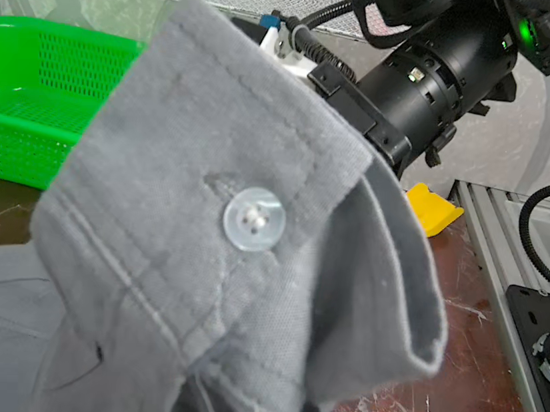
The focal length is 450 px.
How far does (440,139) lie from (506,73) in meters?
0.058

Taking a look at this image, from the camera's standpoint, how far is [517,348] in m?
0.431

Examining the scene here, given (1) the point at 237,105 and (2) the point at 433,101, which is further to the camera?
(2) the point at 433,101

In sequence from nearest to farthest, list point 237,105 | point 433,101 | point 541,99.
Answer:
point 237,105, point 433,101, point 541,99

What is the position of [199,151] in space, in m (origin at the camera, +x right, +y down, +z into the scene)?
(-0.015, -0.010, 0.088)

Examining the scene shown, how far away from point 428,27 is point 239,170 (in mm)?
216

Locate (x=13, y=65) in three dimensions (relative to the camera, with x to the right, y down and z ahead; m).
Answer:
(-0.366, -0.187, 0.635)

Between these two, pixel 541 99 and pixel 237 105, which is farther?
pixel 541 99

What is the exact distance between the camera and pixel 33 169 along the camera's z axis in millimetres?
475

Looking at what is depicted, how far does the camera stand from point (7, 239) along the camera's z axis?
0.446 m

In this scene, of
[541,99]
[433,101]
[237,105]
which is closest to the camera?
[237,105]

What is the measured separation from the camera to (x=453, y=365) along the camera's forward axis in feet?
1.350

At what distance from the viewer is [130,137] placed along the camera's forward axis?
9.3 centimetres

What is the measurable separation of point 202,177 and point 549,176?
2.335 ft

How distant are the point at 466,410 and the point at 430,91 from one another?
0.871 ft

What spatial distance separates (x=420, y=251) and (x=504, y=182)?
2.198 feet

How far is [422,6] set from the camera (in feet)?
0.771

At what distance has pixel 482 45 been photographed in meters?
0.247

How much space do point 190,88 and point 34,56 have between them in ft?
2.190

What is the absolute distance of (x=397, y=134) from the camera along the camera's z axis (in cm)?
21.4

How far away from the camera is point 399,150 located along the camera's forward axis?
212 millimetres

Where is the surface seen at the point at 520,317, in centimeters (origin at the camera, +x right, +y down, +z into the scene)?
(25.1, 10.5, 45.5)
